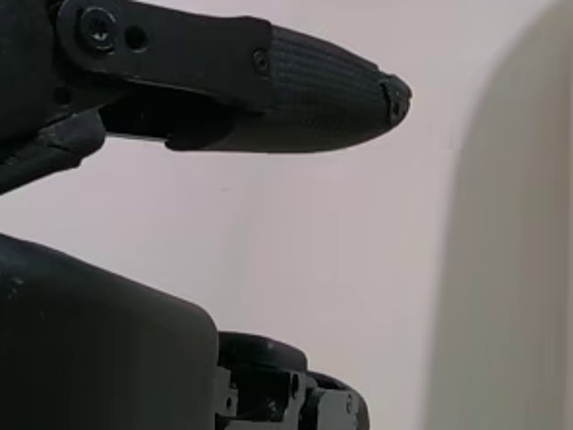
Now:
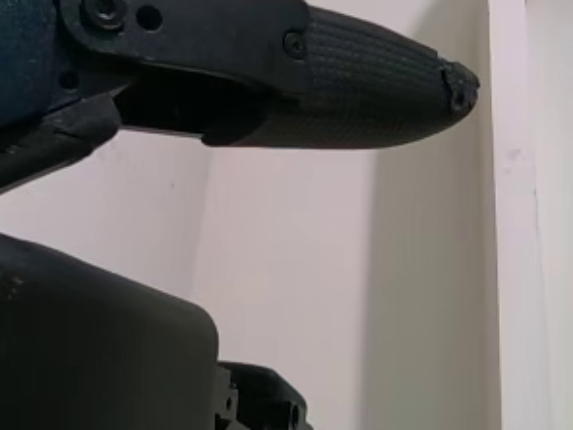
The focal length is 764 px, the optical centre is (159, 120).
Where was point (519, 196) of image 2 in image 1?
out of view
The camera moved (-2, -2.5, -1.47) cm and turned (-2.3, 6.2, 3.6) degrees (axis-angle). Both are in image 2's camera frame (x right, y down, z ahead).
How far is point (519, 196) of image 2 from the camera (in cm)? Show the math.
Match in image 1: out of view, so can't triangulate
Estimated depth ≈ 75.9 cm
